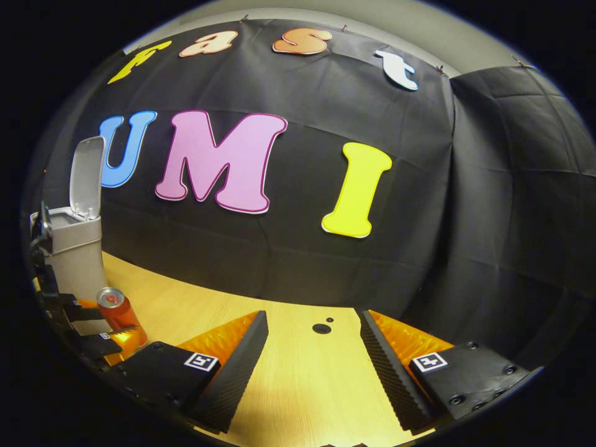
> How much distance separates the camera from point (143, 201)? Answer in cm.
It's 48.7 cm away.
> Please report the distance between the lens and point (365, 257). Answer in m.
Its depth is about 0.598 m.
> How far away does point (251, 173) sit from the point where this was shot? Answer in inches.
About 19.1 in from the camera.
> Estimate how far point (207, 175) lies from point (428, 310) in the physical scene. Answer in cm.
It's about 91.2 cm.
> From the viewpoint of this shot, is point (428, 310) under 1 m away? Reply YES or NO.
YES
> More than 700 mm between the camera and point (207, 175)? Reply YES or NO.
NO
